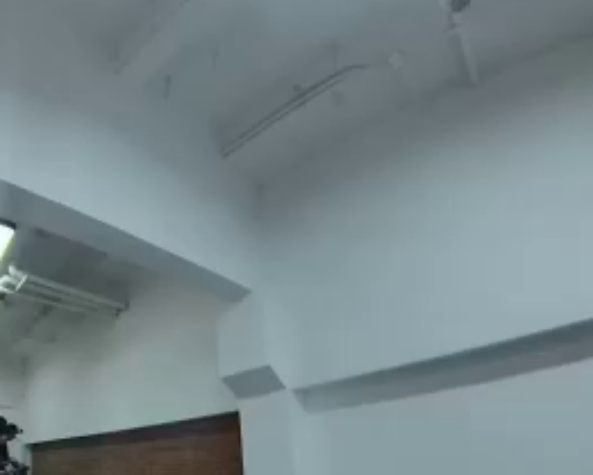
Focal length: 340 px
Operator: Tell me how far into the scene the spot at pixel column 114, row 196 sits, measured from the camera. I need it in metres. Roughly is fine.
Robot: 1.4 m
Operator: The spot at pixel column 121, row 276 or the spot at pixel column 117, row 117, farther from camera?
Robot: the spot at pixel column 121, row 276
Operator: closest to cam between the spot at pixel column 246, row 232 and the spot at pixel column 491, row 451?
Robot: the spot at pixel column 491, row 451
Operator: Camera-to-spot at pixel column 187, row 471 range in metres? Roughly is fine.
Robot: 2.0 m
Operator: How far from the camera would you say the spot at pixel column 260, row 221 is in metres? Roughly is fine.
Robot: 2.3 m
